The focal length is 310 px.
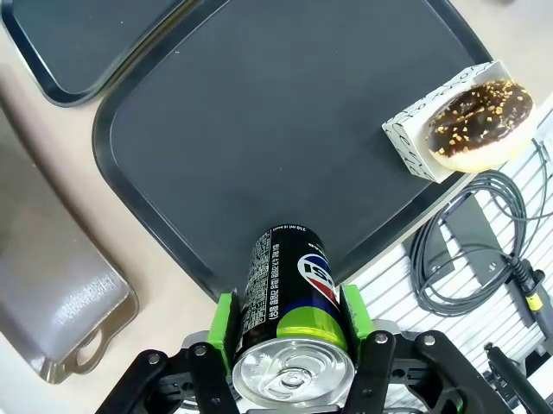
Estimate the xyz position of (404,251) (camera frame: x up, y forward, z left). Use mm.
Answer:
(-59, 431, -188)

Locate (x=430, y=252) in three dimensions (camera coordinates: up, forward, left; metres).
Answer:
(-0.060, 0.416, -0.224)

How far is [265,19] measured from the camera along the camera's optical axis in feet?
0.757

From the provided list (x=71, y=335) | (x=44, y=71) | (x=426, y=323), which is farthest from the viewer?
(x=426, y=323)

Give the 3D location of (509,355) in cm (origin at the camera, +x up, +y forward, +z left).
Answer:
(-31.2, 48.8, -50.1)

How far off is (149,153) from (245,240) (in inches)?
4.61

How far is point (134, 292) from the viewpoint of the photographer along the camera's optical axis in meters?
0.281

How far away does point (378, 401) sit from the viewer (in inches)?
2.87

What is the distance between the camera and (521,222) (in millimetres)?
410

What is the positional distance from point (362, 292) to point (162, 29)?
0.429 meters

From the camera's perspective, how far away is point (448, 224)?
1.334 feet

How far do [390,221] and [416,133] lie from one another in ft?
0.302

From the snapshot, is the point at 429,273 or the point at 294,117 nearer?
the point at 294,117

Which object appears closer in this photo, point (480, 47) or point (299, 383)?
point (299, 383)

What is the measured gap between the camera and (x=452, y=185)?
253mm

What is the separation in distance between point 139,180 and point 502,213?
50.9cm

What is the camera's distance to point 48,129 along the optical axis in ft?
0.857

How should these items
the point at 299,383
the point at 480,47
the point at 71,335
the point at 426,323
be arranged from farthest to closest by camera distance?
1. the point at 426,323
2. the point at 71,335
3. the point at 480,47
4. the point at 299,383

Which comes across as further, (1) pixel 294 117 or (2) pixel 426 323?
(2) pixel 426 323

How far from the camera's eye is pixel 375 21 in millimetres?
226

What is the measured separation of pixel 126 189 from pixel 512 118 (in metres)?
0.314

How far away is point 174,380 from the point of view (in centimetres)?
9.3

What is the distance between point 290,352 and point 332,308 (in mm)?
32
